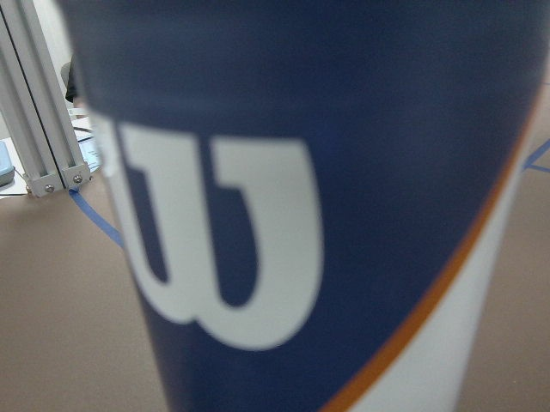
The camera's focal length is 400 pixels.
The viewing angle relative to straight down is 60°.
